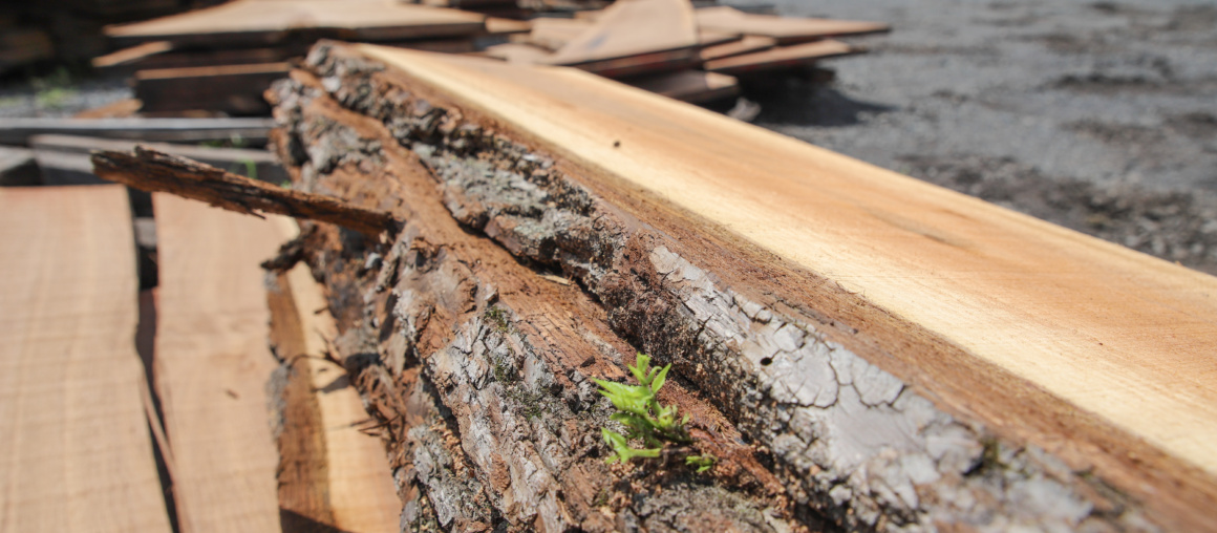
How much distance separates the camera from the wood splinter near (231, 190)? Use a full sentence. The distance from the camera to the wood splinter near (231, 190) is 20.1 in.
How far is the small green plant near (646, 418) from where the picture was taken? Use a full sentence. The scene depth at the small green plant near (646, 418) is 14.0 in.
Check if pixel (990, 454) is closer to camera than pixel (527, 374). yep
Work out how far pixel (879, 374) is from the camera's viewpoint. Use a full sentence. The scene depth at pixel (879, 374) is 12.4 in.
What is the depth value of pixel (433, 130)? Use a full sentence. Pixel (433, 130) sits 21.9 in from the camera.
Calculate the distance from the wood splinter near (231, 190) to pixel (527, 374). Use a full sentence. The real-world distance between the wood splinter near (231, 190) and pixel (527, 374) is approximately 9.8 in.
